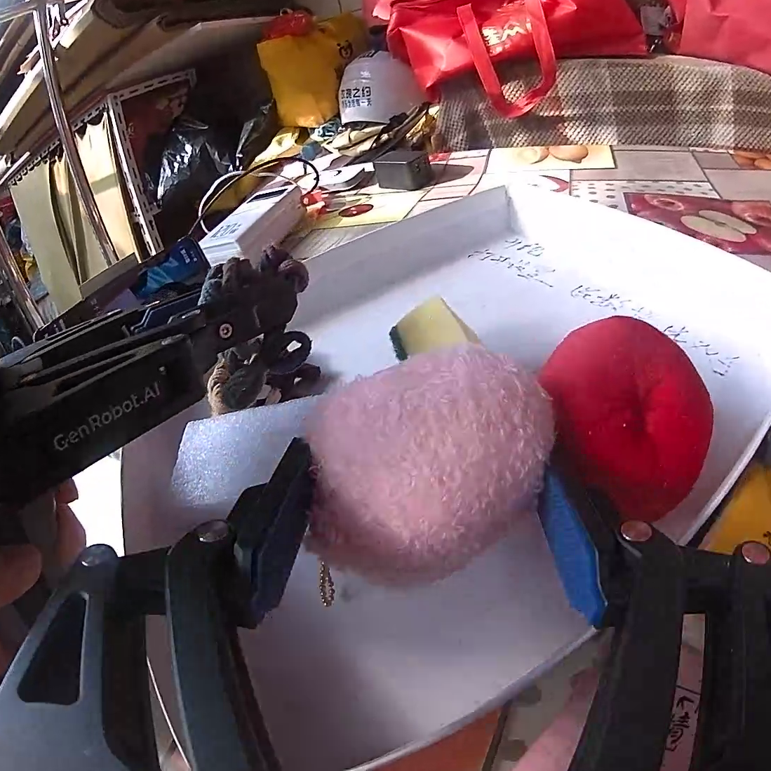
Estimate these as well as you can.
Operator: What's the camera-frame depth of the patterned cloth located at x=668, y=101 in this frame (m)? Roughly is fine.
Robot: 0.50
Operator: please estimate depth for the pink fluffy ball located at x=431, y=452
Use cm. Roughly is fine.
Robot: 10
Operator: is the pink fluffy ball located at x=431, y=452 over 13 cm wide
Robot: No
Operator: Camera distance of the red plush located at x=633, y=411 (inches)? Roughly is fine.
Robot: 5
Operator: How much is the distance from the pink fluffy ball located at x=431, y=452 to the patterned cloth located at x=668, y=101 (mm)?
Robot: 662
